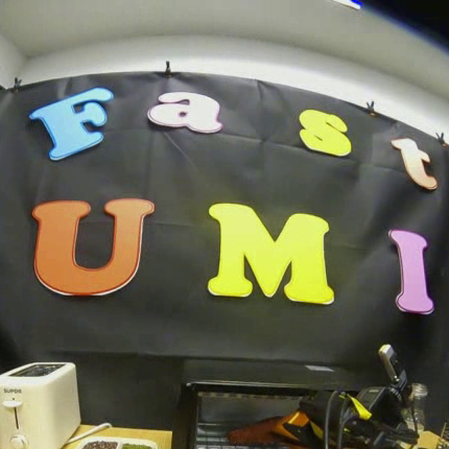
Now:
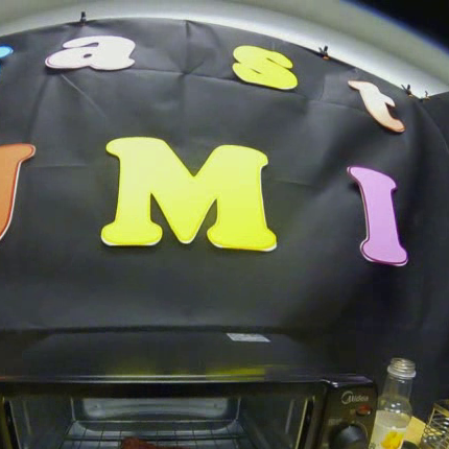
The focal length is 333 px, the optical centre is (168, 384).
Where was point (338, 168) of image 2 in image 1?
[382, 231]
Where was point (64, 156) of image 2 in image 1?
[176, 214]
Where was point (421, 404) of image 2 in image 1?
[436, 420]
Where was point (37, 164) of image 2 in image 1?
[155, 220]
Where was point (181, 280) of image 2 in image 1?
[264, 324]
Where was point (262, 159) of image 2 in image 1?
[324, 226]
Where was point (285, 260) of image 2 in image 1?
[339, 311]
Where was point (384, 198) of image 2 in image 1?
[417, 257]
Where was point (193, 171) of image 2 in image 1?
[274, 237]
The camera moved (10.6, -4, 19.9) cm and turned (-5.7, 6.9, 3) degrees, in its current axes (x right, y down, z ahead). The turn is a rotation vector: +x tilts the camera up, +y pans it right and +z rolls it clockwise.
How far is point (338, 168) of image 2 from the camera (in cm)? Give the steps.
Match in image 1: (382, 231)
Lens distortion: too large to triangulate
Depth by eye ≈ 51.0 cm
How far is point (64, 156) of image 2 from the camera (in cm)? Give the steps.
Match in image 1: (176, 214)
Lens distortion: too large to triangulate
Depth by eye ≈ 46.6 cm
